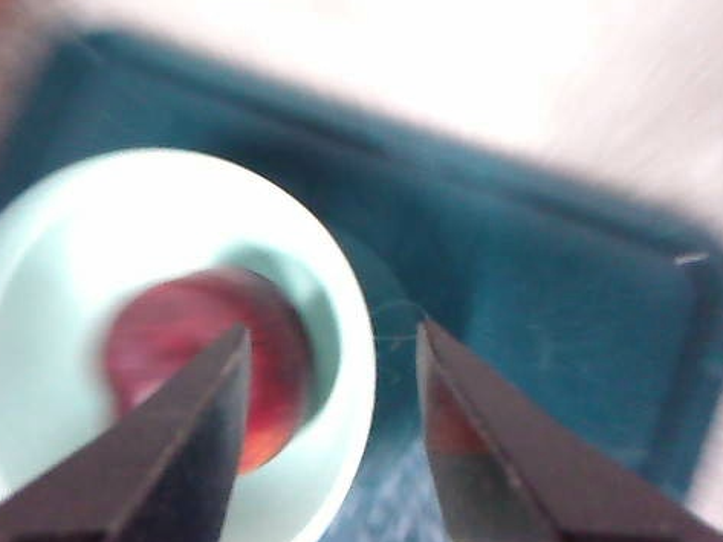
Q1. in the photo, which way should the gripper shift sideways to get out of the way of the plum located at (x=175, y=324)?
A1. right

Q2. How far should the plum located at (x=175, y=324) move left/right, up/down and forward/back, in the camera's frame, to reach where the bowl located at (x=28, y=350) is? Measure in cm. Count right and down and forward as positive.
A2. -5.2, 1.4, 2.8

